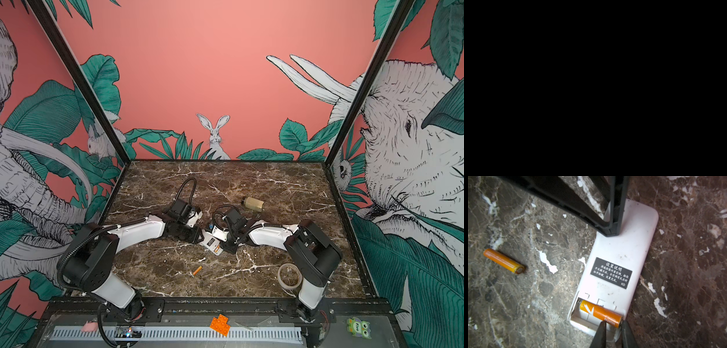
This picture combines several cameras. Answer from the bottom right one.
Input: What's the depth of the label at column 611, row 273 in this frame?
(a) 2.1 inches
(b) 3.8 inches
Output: b
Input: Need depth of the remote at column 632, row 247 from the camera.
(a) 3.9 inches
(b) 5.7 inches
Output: a
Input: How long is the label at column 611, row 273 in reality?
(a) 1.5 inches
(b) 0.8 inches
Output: a
